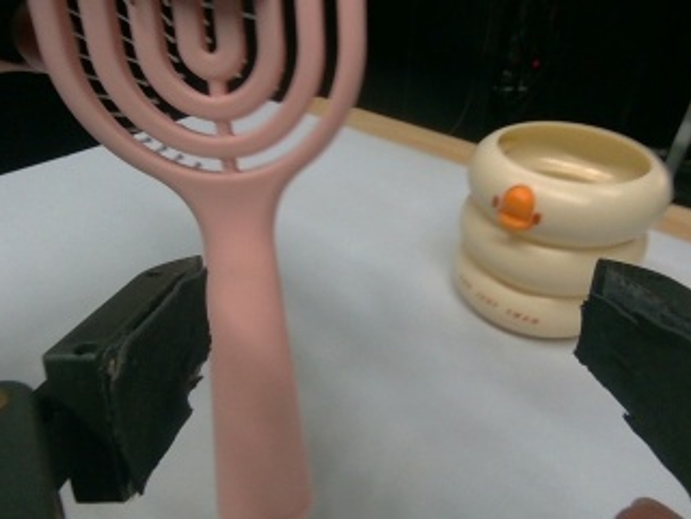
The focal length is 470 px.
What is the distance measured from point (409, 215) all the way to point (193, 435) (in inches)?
9.30

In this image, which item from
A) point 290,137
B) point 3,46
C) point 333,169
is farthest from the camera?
point 290,137

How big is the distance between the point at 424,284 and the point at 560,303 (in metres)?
0.088

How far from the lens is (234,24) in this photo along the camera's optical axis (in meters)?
0.112

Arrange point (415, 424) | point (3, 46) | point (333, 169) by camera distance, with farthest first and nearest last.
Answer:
point (333, 169)
point (415, 424)
point (3, 46)

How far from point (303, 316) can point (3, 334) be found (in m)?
0.179

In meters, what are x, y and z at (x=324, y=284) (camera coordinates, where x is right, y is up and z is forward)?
(-0.014, -0.017, 0.314)

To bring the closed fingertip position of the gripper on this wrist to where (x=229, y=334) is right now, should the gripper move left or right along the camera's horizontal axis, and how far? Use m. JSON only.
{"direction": "left", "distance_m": 0.042}

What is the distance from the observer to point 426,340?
0.896 feet

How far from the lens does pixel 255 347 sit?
13.7cm

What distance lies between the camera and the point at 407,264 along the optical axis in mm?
331

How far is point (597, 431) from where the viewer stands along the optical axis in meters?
0.225

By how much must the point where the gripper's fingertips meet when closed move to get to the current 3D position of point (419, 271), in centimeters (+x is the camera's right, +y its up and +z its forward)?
(4.2, -0.2, 21.3)

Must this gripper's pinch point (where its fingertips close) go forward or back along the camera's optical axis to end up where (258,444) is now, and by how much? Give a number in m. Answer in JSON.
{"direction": "forward", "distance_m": 0.029}

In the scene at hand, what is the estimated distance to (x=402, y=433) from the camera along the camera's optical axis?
0.737 ft

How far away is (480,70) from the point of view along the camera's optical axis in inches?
59.30

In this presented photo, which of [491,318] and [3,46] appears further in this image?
[491,318]

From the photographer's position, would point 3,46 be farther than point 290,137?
No

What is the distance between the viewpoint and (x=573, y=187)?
0.724ft

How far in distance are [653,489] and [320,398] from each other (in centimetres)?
15.4

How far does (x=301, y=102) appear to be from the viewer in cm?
11.8

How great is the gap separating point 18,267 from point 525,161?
351 mm

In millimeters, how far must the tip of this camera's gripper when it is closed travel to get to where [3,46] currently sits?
121

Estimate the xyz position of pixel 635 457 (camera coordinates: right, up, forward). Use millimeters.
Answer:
(134, -91, 214)

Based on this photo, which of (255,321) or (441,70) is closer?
(255,321)

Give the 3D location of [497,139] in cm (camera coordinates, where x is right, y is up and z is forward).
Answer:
(8.6, 6.8, 26.5)

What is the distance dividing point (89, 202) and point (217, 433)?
334 millimetres
